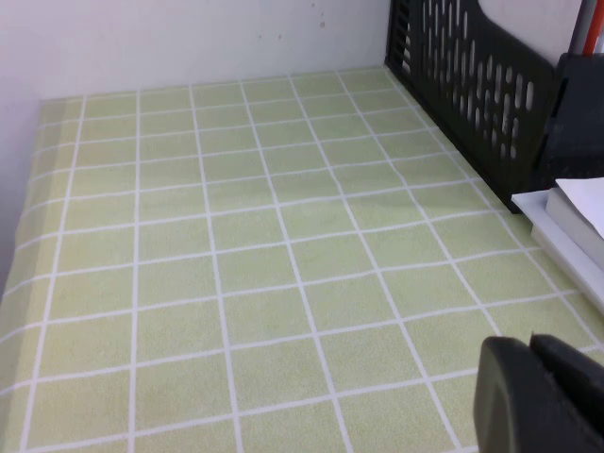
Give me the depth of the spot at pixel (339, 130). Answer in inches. 19.6
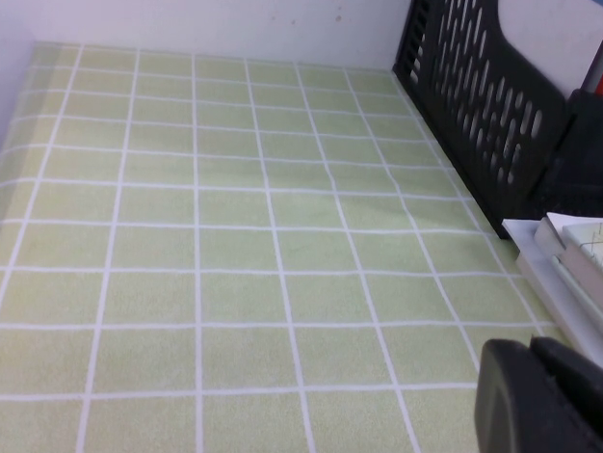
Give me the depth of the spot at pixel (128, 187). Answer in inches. 15.2
